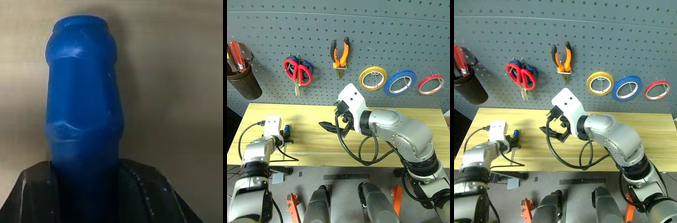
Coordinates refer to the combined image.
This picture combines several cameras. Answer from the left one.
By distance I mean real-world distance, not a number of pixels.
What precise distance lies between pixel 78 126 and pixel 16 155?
2.9cm

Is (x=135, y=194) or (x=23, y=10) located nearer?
(x=135, y=194)

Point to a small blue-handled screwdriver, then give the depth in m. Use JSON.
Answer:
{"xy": [82, 121], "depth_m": 0.088}

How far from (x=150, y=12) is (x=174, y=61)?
0.055ft

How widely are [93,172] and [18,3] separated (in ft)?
0.195

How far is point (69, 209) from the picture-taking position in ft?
0.298

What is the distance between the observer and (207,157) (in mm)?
113

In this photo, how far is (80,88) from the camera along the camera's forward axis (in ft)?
0.300

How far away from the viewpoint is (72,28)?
0.097 m

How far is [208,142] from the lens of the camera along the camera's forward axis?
0.114 meters

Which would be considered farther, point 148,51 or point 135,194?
point 148,51

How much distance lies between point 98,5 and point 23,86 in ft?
0.110

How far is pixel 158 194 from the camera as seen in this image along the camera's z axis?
79 millimetres

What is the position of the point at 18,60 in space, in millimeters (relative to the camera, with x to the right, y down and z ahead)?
(-28, -15, 112)

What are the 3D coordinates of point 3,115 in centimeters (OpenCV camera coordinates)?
(-3.2, 0.1, 10.9)

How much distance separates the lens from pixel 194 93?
116mm

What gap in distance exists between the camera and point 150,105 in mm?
114
